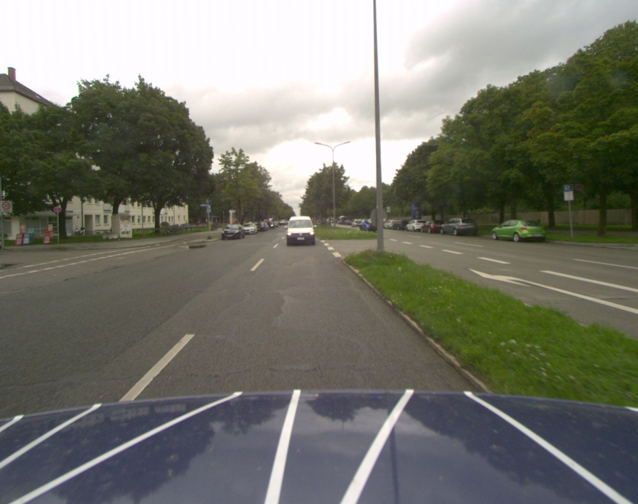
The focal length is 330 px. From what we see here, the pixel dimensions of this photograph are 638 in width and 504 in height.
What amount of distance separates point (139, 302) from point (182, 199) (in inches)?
1214

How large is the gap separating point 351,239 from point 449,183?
15.6 meters

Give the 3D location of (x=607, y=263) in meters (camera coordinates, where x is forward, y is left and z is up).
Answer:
(12.32, -9.94, -0.32)

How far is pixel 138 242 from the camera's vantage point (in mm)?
26043

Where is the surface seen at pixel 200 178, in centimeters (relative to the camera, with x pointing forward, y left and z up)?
(3492, 1306, 804)

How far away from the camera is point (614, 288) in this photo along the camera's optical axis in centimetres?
787

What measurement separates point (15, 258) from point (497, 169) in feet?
112

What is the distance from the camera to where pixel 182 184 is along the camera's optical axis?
3033 cm

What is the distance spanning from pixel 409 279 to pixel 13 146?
94.1 feet

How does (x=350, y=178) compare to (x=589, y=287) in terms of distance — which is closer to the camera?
(x=589, y=287)

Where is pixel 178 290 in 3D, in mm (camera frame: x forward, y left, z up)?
(8159, 3520, -952)

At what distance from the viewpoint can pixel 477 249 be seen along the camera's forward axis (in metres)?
17.3

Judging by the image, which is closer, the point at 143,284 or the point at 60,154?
the point at 143,284

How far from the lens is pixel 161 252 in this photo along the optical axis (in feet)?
62.0

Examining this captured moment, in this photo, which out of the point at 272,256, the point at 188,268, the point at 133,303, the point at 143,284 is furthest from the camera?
the point at 272,256

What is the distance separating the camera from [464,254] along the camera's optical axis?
14.7 metres

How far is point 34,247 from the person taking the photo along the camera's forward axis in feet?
75.2

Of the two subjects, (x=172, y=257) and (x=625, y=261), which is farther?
(x=172, y=257)

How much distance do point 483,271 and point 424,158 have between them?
35860 millimetres

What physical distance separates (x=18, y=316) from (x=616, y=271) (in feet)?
49.3

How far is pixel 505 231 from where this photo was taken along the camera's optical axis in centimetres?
2317

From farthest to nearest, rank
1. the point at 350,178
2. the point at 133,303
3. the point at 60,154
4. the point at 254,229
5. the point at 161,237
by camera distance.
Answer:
the point at 350,178
the point at 254,229
the point at 161,237
the point at 60,154
the point at 133,303

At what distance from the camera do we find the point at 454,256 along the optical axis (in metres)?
13.9
